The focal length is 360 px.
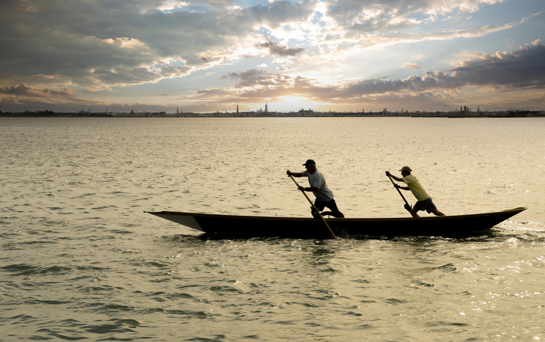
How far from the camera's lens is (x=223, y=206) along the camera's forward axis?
15.8 meters

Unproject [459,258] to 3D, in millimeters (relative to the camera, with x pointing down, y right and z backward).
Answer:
(2351, 5031, -9703)

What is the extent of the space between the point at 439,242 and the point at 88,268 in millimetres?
9996

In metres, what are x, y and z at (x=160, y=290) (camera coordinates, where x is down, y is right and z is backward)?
(2.57, -2.40, -7.73)

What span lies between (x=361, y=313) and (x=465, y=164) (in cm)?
2601

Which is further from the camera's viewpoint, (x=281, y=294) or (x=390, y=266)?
(x=390, y=266)

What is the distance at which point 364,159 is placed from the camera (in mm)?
32969

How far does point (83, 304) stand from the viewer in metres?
7.09

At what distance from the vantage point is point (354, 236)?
11.6m

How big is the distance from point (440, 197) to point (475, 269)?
9.05m

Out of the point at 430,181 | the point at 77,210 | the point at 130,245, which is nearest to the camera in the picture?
the point at 130,245

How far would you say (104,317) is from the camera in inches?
259

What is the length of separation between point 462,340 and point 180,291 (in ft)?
17.5

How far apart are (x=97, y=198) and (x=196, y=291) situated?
11.5 meters

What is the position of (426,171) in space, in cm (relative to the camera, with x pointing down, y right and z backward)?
(1, 1098, -2566)

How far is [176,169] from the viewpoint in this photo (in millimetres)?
26812

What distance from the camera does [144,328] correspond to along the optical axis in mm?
6195

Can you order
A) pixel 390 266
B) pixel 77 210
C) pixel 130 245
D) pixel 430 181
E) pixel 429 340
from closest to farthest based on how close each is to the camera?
pixel 429 340 < pixel 390 266 < pixel 130 245 < pixel 77 210 < pixel 430 181

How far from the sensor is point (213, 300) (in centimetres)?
734

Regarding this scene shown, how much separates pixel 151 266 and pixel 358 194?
38.7ft

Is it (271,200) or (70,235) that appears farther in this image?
(271,200)

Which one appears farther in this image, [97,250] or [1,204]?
[1,204]

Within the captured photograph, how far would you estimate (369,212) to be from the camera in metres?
14.8
